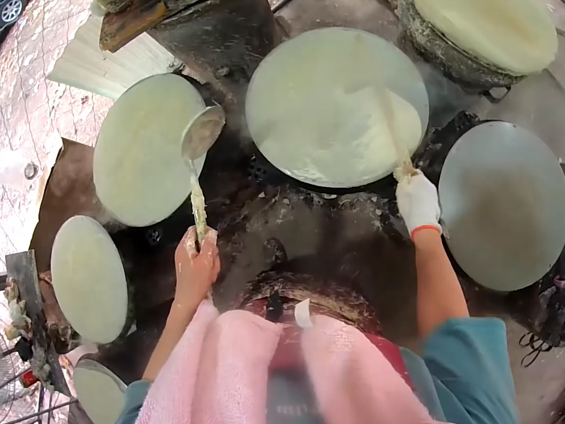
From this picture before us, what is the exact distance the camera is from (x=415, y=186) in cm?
48.4

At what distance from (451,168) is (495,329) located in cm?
34.5

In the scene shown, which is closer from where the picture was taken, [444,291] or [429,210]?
[444,291]

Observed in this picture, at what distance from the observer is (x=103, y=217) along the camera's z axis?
0.678m

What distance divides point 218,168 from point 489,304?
120.6 cm

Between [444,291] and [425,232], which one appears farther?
[425,232]

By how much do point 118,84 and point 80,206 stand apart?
835 millimetres

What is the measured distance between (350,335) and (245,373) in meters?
0.097

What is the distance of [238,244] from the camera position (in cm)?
136.4

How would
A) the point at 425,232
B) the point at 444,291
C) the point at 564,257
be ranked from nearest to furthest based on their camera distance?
the point at 444,291 < the point at 425,232 < the point at 564,257

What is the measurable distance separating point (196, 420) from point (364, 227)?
1193 mm

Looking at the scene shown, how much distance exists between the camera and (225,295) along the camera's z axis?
140.4cm

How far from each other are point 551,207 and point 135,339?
1.353 metres

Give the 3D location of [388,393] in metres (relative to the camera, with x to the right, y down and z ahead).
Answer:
(0.074, 0.129, 0.173)

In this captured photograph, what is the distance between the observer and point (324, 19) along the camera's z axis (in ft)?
4.445

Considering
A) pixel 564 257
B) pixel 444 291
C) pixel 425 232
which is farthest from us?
pixel 564 257

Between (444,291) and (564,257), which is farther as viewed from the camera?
(564,257)

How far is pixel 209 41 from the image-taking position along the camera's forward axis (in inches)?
28.52

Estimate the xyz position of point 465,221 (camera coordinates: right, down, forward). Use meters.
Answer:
(0.383, 0.008, 0.537)

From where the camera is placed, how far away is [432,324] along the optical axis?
14.91 inches

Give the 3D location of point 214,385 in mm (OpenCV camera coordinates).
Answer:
(-63, 143, 216)

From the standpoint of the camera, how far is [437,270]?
1.344ft

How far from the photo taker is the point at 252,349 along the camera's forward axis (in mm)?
254
